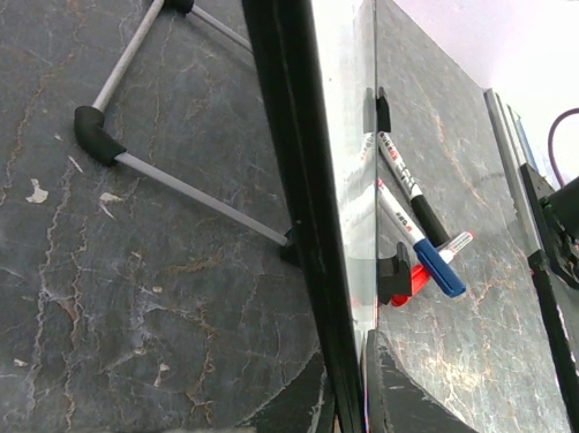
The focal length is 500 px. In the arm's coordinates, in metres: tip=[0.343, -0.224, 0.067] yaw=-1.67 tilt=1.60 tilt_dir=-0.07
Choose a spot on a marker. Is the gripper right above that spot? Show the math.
Marker: pixel (449, 282)
Going straight down, the gripper lands at: (251, 417)
Gap right in the picture: about 0.109 m
Gap up in the picture: about 0.116 m
Picture right, in the arm's axes = (cos(yaw), sin(yaw)) = (cos(-1.67), sin(-1.67)) = (-0.099, -0.995)
Picture up, in the arm's axes = (-sin(yaw), cos(yaw)) = (0.995, -0.099)
Move = gap right * picture right + gap up * picture up = 0.109 * (-0.099, -0.995) + 0.116 * (0.995, -0.099) = (0.105, -0.120) m
New position = tip + move = (0.343, -0.224) + (0.105, -0.120) = (0.448, -0.344) m
Distance to move = sqrt(0.105^2 + (-0.120)^2) = 0.159 m
Lined up (within 0.02 m)? 0.159 >= 0.02, so no
